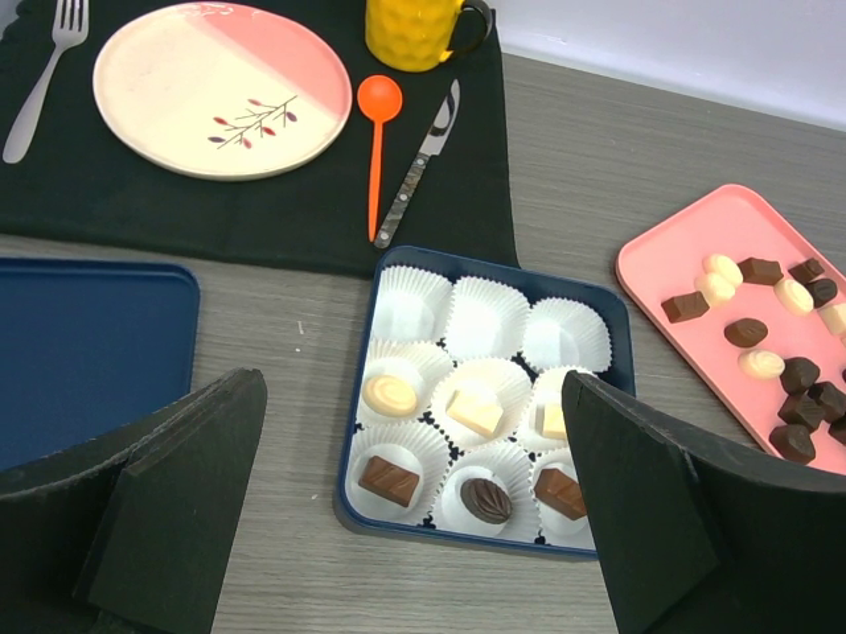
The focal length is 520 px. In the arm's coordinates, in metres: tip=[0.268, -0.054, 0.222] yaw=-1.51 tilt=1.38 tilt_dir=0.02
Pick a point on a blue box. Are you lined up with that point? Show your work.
Blue box: at (538, 287)
Spot straight below the gripper: (351, 499)
Offset right in the image ≈ 0.126 m
Offset up in the image ≈ 0.149 m
Image right, in the arm's axes = (cos(yaw), sin(yaw)) = (cos(-1.51), sin(-1.51)) = (0.061, -0.998)
Image up, in the arm's axes = (-sin(yaw), cos(yaw)) = (0.998, 0.061)
Move = offset right × image right + offset up × image up = 0.126 × (0.061, -0.998) + 0.149 × (0.998, 0.061) = (0.156, -0.117) m
Goal = tip + move = (0.268, -0.054) + (0.156, -0.117) = (0.424, -0.171) m
Distance to move = √(0.156² + (-0.117)²) = 0.195 m
Lined up (within 0.02 m)? 0.195 ≥ 0.02, so no
